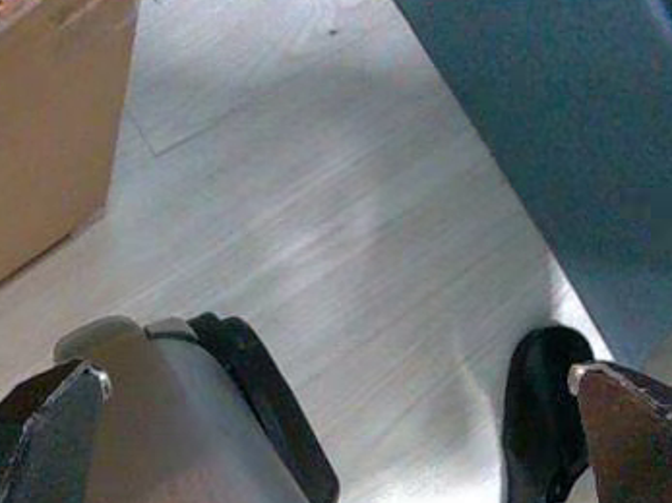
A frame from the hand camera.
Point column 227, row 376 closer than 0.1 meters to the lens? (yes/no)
no
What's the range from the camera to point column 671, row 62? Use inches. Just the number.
17.0
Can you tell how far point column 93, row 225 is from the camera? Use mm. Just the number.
516
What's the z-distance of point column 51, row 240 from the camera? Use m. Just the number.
0.448
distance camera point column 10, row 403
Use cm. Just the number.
8.9
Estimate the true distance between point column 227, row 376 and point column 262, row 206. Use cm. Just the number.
34.9
